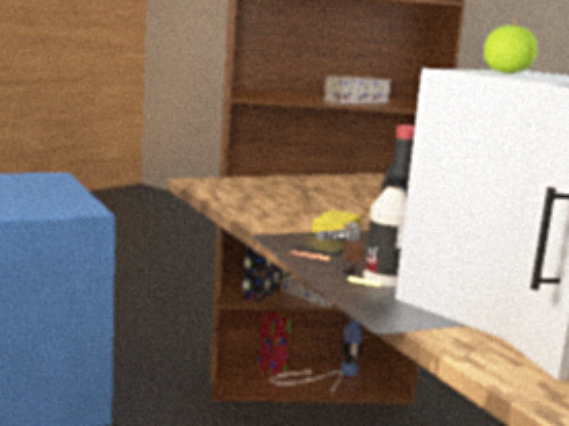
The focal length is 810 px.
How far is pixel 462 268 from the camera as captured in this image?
1083 mm

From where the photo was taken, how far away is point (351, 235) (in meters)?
1.43

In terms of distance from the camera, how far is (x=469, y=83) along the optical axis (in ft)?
3.43

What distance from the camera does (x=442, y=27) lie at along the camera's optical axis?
7.847 ft

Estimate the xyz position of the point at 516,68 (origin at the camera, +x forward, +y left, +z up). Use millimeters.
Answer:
(1127, -321, 199)

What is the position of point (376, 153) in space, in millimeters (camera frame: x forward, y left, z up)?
(2616, -296, 192)

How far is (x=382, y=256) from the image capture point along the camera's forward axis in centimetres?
121.7

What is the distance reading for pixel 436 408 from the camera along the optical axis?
8.181 ft

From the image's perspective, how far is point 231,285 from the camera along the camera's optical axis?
254.8cm

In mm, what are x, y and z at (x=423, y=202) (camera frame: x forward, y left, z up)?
(1118, -192, 14)

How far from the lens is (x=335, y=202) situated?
1760 mm

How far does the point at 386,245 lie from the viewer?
1.21 m
